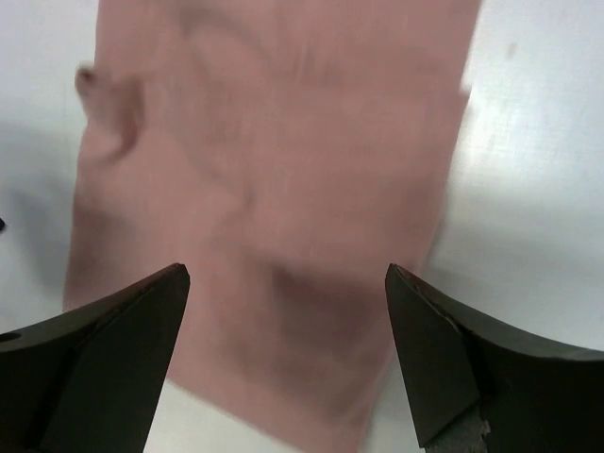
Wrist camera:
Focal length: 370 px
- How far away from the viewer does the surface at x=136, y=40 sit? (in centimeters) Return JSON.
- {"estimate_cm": 23.6}
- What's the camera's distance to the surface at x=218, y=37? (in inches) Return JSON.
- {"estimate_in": 8.5}
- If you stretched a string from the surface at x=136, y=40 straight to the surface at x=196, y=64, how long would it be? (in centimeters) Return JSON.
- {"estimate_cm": 5.0}
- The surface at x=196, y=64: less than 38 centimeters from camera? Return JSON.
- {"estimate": true}
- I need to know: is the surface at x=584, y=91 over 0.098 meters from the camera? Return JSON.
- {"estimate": true}
